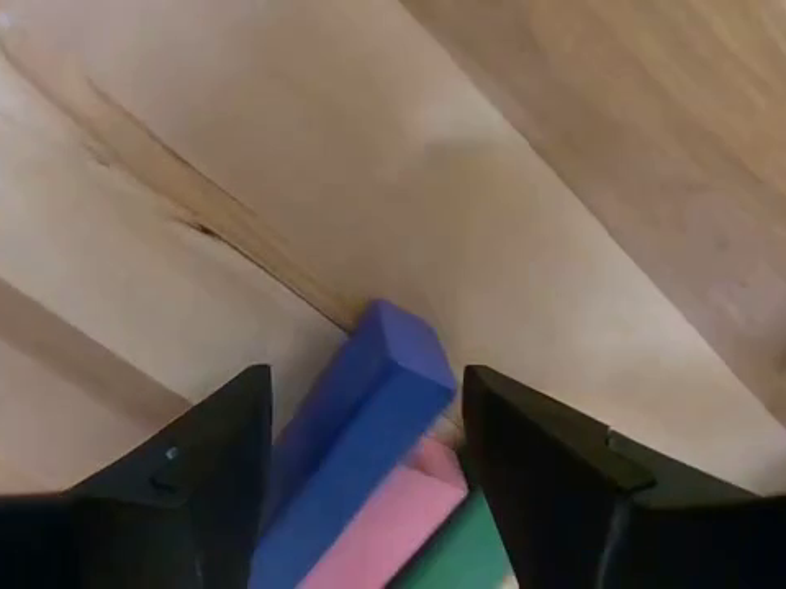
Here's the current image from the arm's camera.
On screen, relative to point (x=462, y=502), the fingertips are higher.
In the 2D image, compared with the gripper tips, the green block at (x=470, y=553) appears lower.
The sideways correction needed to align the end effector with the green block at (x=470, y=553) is 2.5 centimeters right.
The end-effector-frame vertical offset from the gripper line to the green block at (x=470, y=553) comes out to 5.5 centimeters down.
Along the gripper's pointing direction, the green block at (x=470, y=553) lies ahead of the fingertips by 0.9 centimeters.
